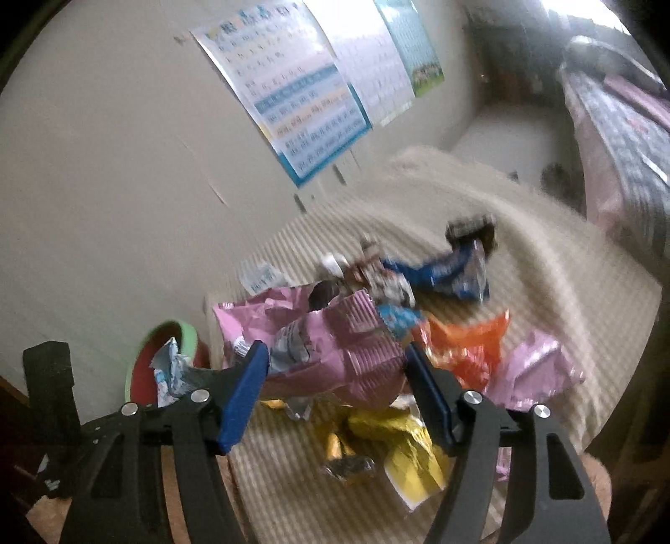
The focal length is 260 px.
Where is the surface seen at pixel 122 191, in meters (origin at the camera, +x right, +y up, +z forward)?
(-0.468, 0.201, 0.398)

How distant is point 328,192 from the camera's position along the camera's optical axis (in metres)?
0.795

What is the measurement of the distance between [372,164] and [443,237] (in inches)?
27.06

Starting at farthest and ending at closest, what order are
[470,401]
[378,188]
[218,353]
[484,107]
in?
[484,107]
[378,188]
[218,353]
[470,401]

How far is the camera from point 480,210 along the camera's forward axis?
0.997 ft

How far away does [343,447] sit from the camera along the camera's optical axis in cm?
17.6

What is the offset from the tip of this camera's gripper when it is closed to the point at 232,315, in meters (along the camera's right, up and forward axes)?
(-0.072, 0.013, 0.041)

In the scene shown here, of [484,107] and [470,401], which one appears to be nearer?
[470,401]

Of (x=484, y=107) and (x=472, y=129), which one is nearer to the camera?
(x=472, y=129)

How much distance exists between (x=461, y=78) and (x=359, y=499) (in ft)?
6.482

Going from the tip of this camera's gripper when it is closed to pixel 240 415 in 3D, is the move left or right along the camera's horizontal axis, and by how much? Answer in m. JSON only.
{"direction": "left", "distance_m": 0.033}

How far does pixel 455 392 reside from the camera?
0.075 metres

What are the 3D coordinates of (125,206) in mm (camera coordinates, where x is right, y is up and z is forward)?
(-465, 168, 417)

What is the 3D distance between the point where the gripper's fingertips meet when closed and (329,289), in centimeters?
4.1

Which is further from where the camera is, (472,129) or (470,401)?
(472,129)

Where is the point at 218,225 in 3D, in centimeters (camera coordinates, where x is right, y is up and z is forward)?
(-29.4, 14.3, 59.7)

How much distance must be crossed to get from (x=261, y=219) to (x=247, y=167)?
152 mm

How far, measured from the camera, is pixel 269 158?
0.623 meters

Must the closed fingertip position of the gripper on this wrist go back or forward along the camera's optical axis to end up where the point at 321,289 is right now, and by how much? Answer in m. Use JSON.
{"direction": "forward", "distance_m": 0.027}

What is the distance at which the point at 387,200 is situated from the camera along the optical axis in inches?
15.95

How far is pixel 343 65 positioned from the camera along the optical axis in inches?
25.25

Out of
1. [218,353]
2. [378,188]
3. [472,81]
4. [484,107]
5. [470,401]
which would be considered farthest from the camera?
[484,107]

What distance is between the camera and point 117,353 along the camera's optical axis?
0.483 meters

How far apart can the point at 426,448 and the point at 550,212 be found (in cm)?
32.5

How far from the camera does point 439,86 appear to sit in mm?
1007

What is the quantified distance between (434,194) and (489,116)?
5.570 ft
